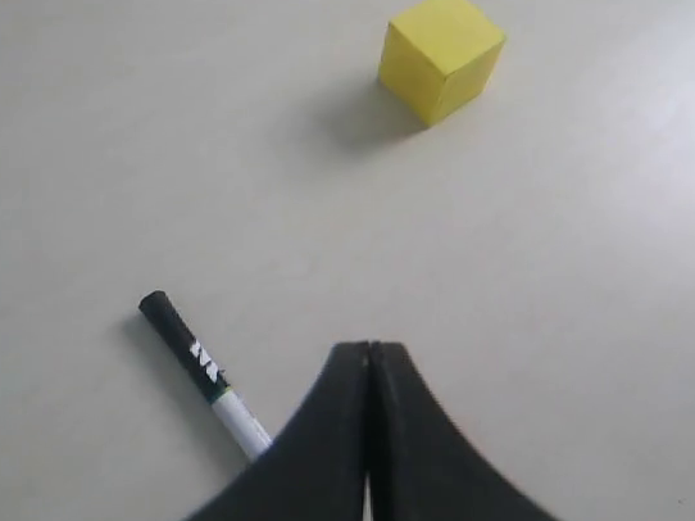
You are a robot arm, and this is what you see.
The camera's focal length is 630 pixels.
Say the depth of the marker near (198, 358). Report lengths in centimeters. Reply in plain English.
The distance between the lens and the marker near (198, 358) is 37.0 centimeters.
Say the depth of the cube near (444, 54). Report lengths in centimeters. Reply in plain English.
The distance between the lens and the cube near (444, 54) is 44.0 centimeters.
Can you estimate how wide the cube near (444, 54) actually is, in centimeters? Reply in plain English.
The width across the cube near (444, 54) works out to 8.6 centimeters.
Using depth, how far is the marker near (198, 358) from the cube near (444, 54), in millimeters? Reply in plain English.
The marker near (198, 358) and the cube near (444, 54) sit about 258 millimeters from each other.
